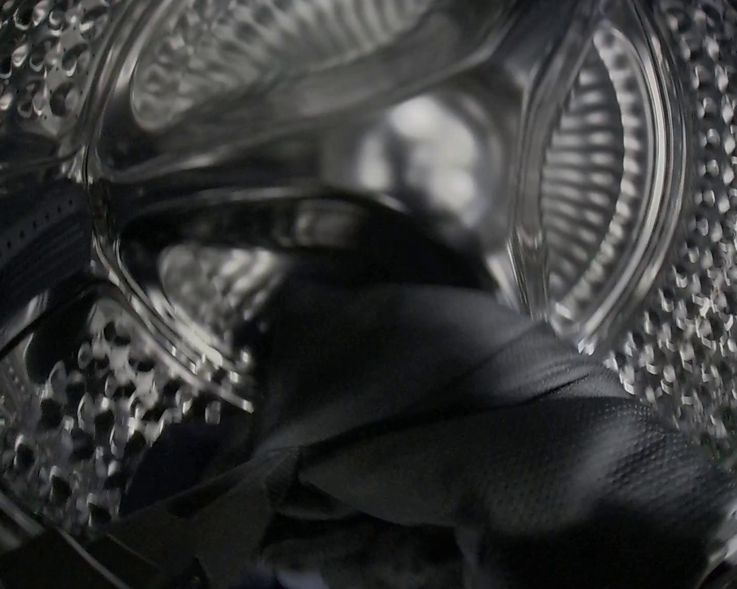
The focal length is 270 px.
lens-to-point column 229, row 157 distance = 14.3 cm
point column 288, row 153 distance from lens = 13.9 cm
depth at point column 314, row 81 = 12.1 cm
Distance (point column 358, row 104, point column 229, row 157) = 8.0 cm
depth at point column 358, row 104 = 12.3 cm
